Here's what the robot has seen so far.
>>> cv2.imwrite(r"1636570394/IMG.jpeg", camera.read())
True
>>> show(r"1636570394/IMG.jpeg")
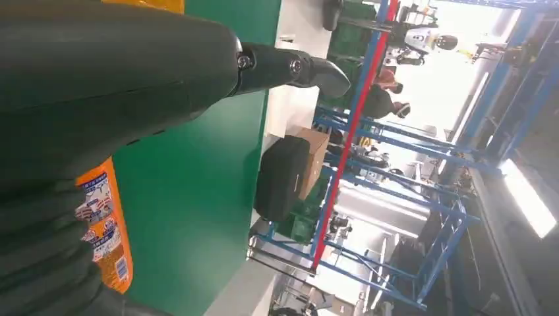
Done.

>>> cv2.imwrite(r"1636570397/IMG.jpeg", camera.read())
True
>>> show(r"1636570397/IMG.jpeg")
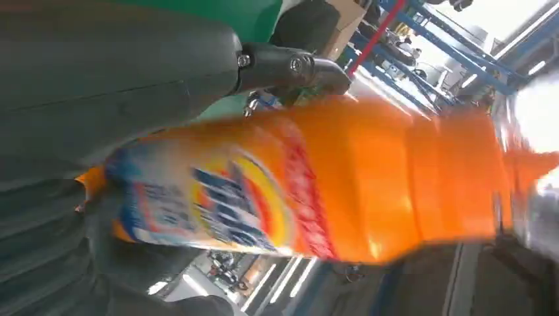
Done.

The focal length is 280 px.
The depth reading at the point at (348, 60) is 2.4 m.
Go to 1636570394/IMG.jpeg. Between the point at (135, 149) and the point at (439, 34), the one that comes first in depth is the point at (135, 149).
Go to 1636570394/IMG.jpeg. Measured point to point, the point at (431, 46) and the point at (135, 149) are 3.6 m apart.
